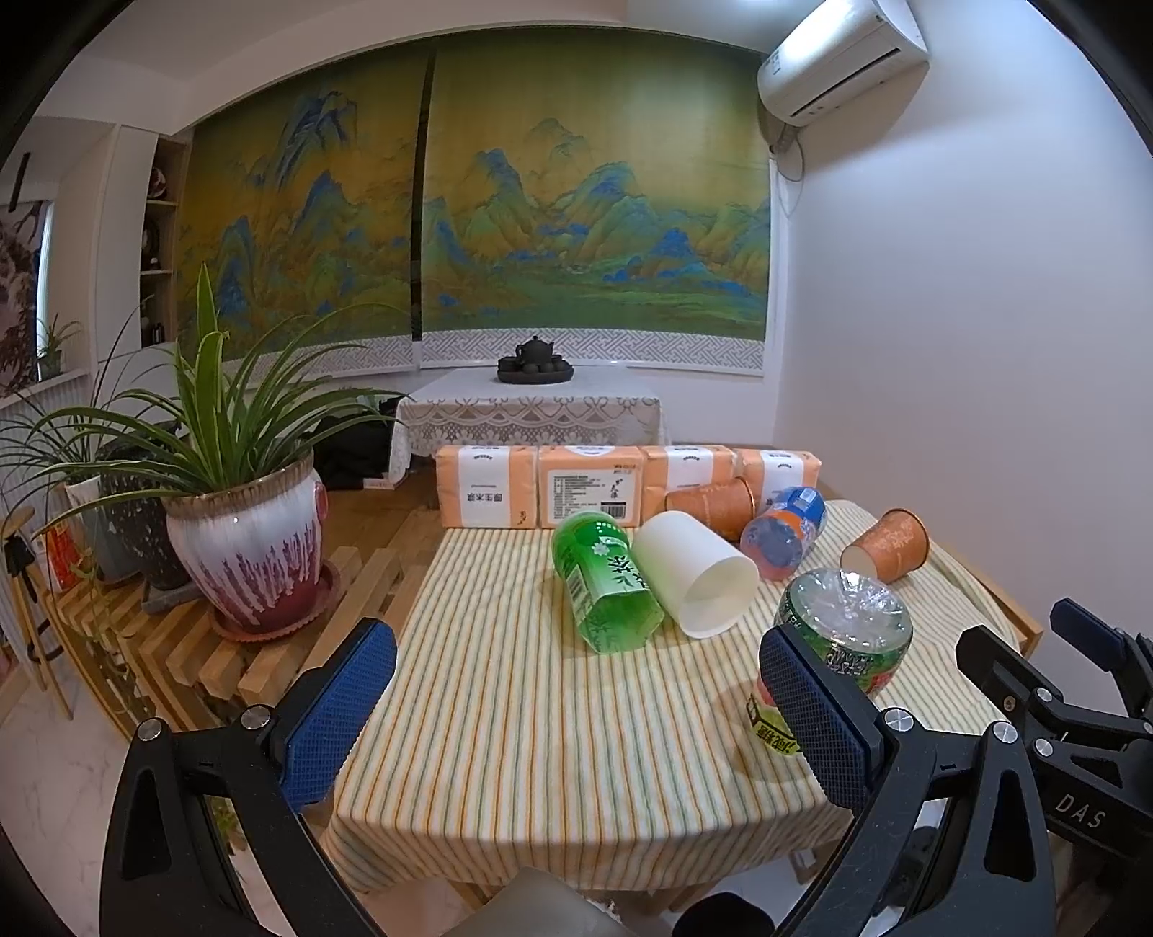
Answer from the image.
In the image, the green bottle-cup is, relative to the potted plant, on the right.
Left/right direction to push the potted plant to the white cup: right.
